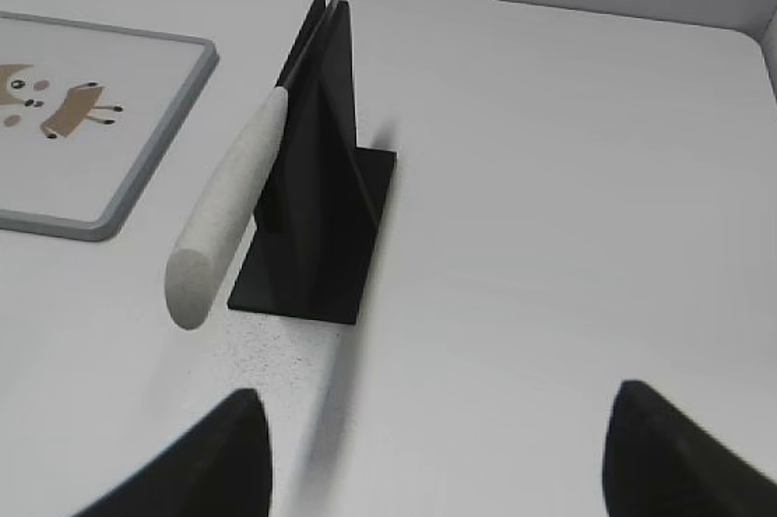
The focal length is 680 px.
Prompt: Does the end effector have to travel left to line up with the handle located at [231, 203]? Write 1 for yes and 0 for no.
Response: 1

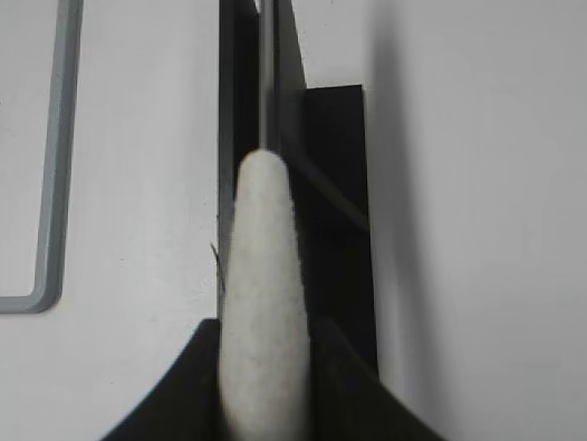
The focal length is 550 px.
Prompt: Does the end effector have to travel left to line up with the black knife stand located at [333, 168]? Write 1 for yes and 0 for no.
Response: 0

